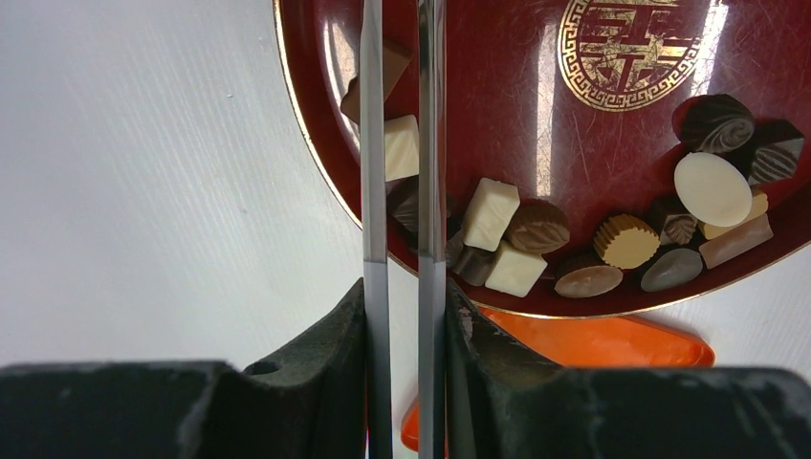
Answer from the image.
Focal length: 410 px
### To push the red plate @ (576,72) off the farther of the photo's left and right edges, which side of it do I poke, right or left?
right

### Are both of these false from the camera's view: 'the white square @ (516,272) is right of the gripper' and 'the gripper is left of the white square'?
no

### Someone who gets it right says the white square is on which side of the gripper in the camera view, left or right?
right

